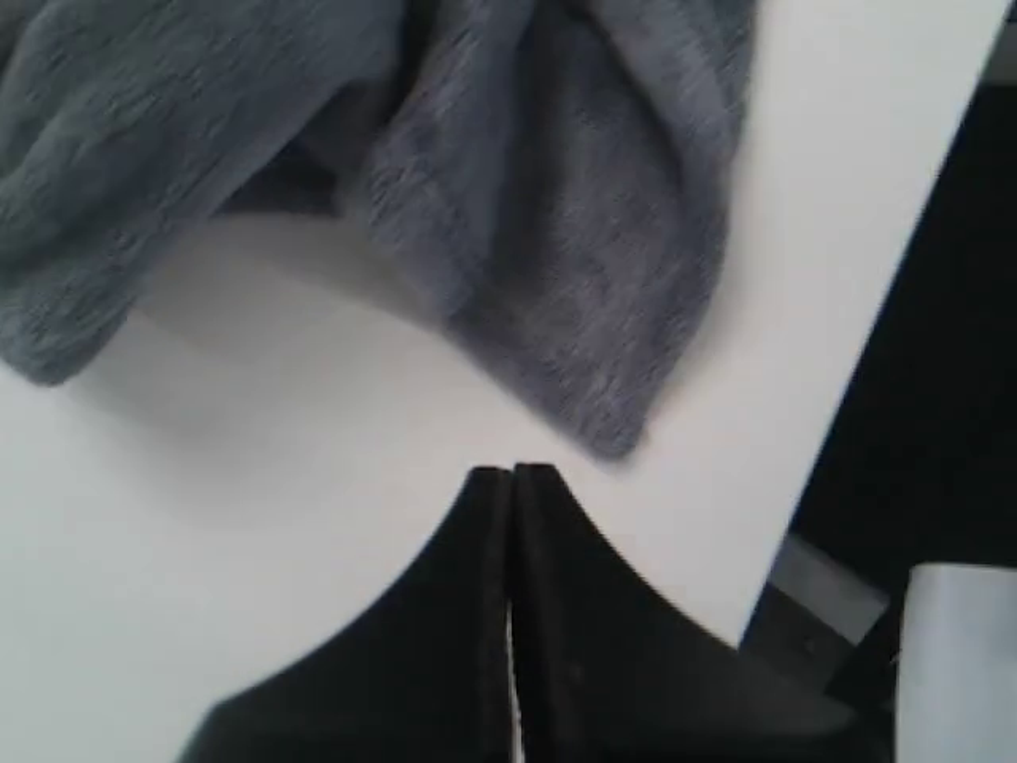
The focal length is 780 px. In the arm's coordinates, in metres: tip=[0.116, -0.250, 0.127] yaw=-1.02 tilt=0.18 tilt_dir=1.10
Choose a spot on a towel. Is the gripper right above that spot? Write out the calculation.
Towel: at (525, 191)
Going straight down, the gripper lands at: (550, 360)
Offset right in the picture ~ -0.009 m
Offset up in the picture ~ 0.054 m
Picture right, in the arm's axes = (cos(yaw), sin(yaw)) = (cos(-1.02), sin(-1.02)) = (0.523, -0.852)
Picture up, in the arm's axes = (-sin(yaw), cos(yaw)) = (0.852, 0.523)
Move = offset right * picture right + offset up * picture up = -0.009 * (0.523, -0.852) + 0.054 * (0.852, 0.523) = (0.041, 0.036) m
New position = tip + move = (0.116, -0.250) + (0.041, 0.036) = (0.157, -0.214) m
Distance to move = sqrt(0.041**2 + 0.036**2) = 0.055 m
Lined up (within 0.02 m)? 0.055 >= 0.02, so no
